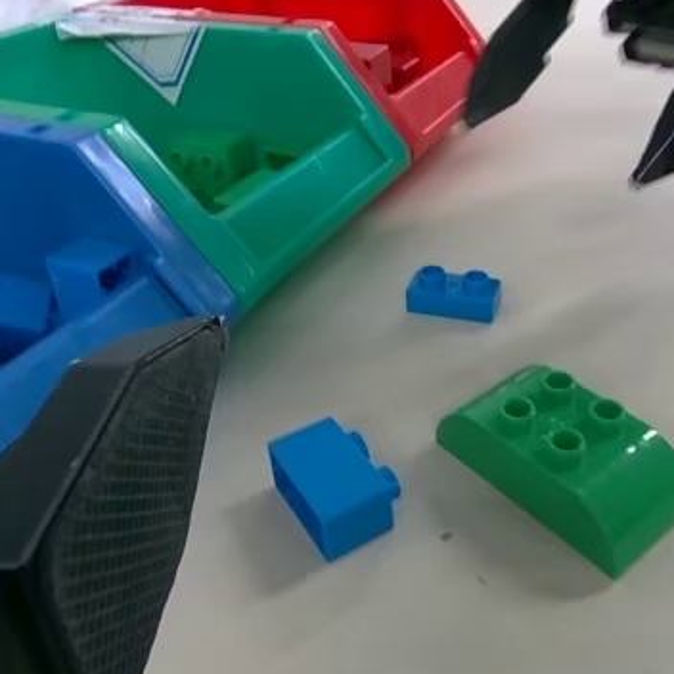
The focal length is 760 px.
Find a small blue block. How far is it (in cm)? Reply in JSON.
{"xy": [341, 496], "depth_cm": 17.6}
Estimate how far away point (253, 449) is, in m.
0.211
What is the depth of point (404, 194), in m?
0.342
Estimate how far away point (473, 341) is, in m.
0.250
